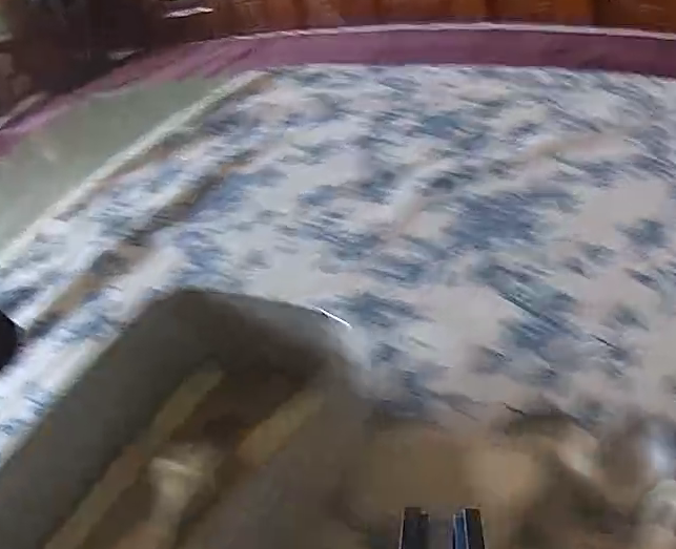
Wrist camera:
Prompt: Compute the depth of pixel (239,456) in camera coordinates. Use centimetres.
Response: 28.5cm

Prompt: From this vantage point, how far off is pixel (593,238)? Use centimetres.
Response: 35.9cm

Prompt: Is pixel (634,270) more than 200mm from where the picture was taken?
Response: yes

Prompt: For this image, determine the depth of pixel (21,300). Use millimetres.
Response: 473mm

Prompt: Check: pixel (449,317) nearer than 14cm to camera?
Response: no

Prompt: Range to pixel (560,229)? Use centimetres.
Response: 37.5cm

